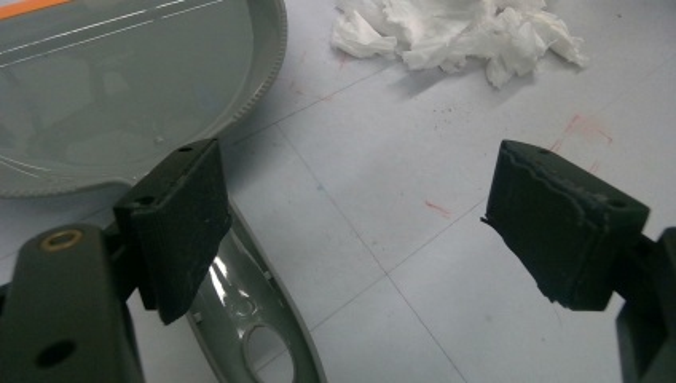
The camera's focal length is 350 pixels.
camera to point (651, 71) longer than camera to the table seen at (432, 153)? Yes.
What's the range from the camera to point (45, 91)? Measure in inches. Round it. Relative to the camera, point (45, 91) sits at a depth of 6 inches.
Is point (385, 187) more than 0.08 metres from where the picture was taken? Yes.
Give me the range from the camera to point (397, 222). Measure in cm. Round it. Relative to the camera, point (397, 222) sits at a depth of 16 centimetres.
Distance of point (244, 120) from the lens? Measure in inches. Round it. In camera coordinates, point (244, 120) has a depth of 7 inches.
